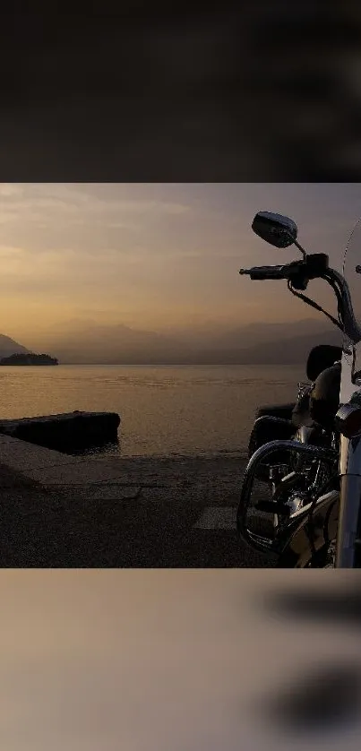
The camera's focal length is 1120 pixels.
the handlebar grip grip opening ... 0.04 m
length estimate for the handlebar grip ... 0.13 m
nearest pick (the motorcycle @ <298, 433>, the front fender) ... the front fender
